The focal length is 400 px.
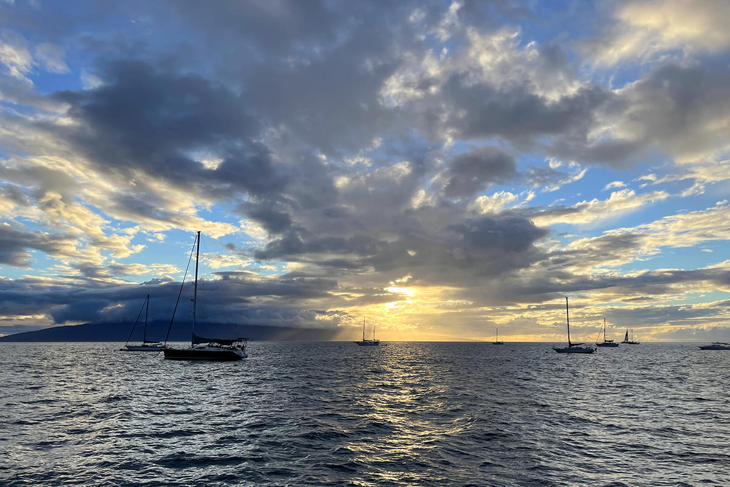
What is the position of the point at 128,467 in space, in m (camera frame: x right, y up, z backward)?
(-12.12, -11.47, -20.61)

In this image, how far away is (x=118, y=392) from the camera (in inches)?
1917

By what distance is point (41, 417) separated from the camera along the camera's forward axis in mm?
32719

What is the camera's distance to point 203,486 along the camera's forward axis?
18.0m

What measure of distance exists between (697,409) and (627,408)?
6.87 metres

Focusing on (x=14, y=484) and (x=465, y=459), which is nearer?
(x=14, y=484)

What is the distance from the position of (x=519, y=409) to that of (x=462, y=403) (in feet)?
18.8

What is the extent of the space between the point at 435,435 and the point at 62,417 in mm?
30050

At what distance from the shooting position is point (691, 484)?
1908 centimetres

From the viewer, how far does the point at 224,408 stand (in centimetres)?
3800

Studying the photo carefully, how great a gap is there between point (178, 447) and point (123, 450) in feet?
9.77

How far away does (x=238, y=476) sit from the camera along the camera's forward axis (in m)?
19.3

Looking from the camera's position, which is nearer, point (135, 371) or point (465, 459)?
point (465, 459)

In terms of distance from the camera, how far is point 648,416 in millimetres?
35562

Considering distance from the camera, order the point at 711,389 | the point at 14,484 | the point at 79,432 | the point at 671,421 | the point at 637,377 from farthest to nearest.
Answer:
the point at 637,377 > the point at 711,389 > the point at 671,421 > the point at 79,432 > the point at 14,484

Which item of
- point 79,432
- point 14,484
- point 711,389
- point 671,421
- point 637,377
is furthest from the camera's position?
point 637,377

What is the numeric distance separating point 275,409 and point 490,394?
86.8ft

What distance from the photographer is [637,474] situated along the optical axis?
66.4 ft

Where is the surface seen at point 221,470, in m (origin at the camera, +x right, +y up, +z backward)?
(-7.21, -11.39, -20.14)

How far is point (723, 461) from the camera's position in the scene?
22.4 metres

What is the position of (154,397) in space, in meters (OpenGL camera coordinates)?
(-23.18, -17.01, -44.31)

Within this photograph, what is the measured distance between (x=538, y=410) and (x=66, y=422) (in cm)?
4030

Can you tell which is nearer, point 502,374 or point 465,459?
point 465,459
